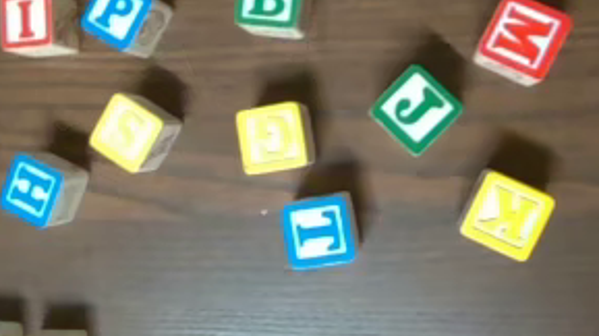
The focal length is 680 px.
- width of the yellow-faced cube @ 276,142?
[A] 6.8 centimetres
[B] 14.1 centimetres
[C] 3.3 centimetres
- [C] 3.3 centimetres
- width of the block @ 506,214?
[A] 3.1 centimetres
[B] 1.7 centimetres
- [A] 3.1 centimetres
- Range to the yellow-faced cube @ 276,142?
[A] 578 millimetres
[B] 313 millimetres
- [B] 313 millimetres
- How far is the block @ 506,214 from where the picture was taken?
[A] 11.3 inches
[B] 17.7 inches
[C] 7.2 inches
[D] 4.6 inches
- [A] 11.3 inches
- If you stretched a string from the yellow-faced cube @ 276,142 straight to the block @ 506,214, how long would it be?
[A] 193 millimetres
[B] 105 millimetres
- [B] 105 millimetres
